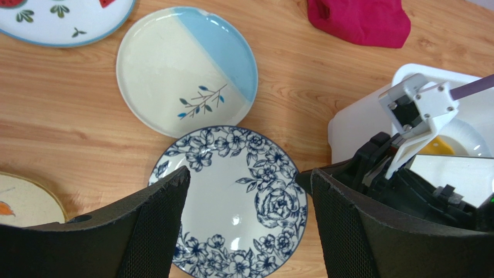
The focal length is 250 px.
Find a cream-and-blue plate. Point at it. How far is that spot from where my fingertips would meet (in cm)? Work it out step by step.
Where the fingertips would meet: pixel (249, 173), depth ≈ 14.9 cm
Cream-and-blue plate: pixel (186, 70), depth ≈ 38.2 cm
Forward = object depth - fingertip depth = 38.2 - 14.9 = 23.3 cm
Right of the fingertips ≈ -9.6 cm
Down from the fingertips ≈ -12.7 cm
Total distance = sqrt(forward^2 + right^2 + down^2) = sqrt(23.3^2 + (-9.6)^2 + (-12.7)^2) = 28.2 cm
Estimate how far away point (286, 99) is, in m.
0.44
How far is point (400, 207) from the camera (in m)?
0.21
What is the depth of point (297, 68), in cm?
45.0
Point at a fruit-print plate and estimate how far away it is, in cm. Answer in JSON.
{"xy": [58, 17], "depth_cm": 33.6}
